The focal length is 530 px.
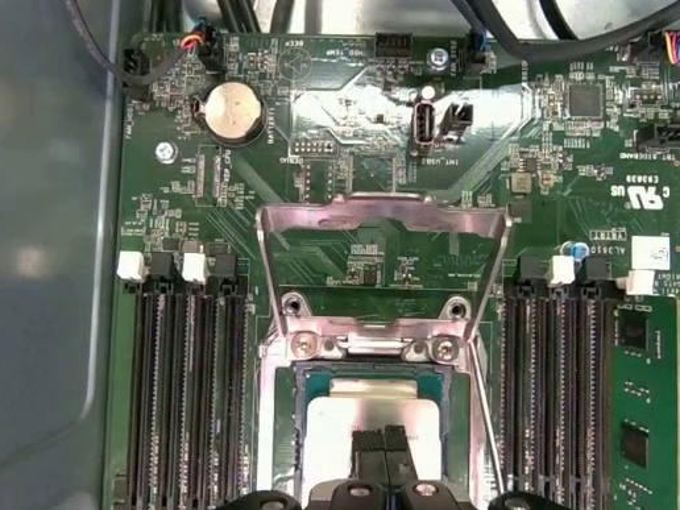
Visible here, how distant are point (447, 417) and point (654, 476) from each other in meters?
0.061

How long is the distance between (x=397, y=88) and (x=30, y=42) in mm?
111

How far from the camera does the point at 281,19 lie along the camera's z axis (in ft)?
0.647

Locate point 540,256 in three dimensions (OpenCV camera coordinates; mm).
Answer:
(69, 0, 177)

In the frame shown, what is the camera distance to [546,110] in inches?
7.07

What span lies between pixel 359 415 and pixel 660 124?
144 millimetres

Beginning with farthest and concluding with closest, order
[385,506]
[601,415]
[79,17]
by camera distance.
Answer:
1. [601,415]
2. [79,17]
3. [385,506]

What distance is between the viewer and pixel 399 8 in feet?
0.640

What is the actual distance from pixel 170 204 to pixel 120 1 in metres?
0.073

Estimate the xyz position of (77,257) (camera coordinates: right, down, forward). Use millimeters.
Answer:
(-81, 1, 162)

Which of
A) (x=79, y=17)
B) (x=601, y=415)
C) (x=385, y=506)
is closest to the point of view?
(x=385, y=506)

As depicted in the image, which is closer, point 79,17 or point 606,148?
point 79,17

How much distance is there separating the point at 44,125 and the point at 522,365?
16.1 cm

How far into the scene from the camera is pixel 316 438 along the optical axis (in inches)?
6.65

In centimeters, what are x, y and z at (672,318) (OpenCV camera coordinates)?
(9.3, 1.8, 14.4)

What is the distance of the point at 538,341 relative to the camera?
0.173 meters

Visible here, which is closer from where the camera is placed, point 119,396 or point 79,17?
point 79,17

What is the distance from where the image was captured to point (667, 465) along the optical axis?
144mm

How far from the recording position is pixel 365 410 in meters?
0.168

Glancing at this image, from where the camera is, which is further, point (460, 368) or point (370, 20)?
point (370, 20)

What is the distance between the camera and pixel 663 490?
146 mm

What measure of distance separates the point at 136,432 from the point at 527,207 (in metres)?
0.153

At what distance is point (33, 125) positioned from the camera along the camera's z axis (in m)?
0.136
